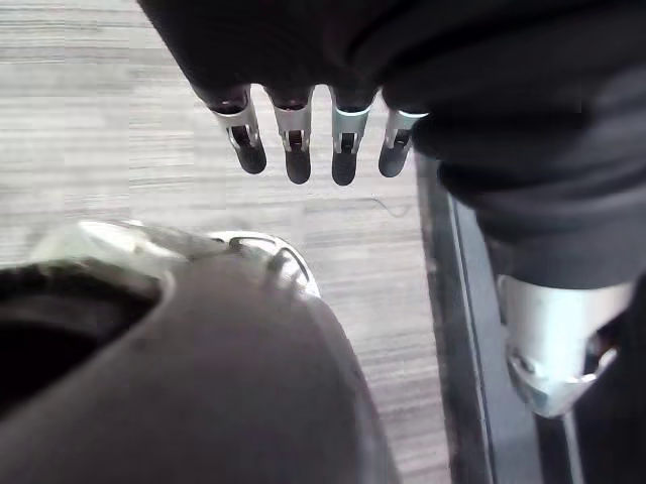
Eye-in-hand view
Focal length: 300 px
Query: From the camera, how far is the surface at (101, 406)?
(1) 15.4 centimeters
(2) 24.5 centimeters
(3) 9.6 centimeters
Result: (3)
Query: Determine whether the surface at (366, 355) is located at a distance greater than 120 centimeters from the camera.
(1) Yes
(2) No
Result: (2)
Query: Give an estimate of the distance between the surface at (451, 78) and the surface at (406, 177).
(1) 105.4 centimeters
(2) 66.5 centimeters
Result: (2)
